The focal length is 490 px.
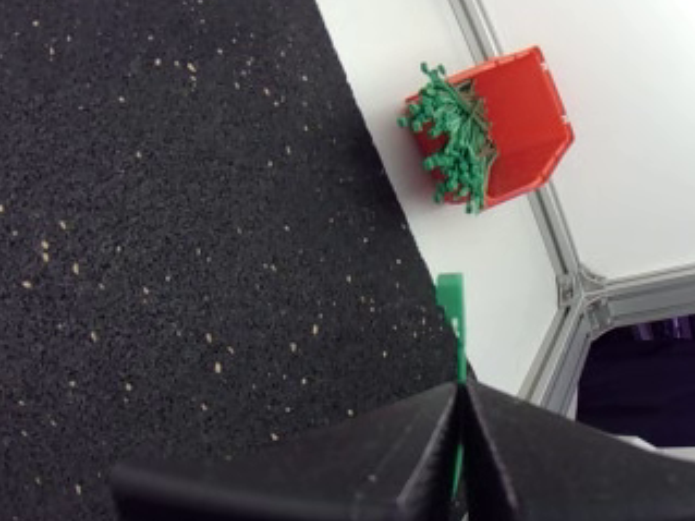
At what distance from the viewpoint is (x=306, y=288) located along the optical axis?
378 millimetres

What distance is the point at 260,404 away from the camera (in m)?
0.326

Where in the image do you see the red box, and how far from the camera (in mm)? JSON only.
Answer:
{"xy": [528, 112], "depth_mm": 623}

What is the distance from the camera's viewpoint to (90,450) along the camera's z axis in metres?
0.235

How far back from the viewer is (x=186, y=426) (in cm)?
28.2

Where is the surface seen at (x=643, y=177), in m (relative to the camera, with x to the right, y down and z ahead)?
(0.461, -0.134, 0.670)

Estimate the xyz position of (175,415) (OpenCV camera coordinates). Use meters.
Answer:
(-0.109, 0.092, 0.280)

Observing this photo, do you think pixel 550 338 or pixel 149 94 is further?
pixel 550 338

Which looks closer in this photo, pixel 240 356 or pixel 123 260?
pixel 123 260

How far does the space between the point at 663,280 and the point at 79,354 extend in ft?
2.604

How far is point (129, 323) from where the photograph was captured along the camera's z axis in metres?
0.272

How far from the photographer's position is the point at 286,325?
35.7 cm

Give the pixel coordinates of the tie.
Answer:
[454,319]

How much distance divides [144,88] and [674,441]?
107.6 cm

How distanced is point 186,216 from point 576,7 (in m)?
0.646

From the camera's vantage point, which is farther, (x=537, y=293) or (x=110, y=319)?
(x=537, y=293)

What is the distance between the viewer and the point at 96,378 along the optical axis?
0.818 feet

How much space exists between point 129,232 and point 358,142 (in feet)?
0.799

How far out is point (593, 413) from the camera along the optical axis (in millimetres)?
966
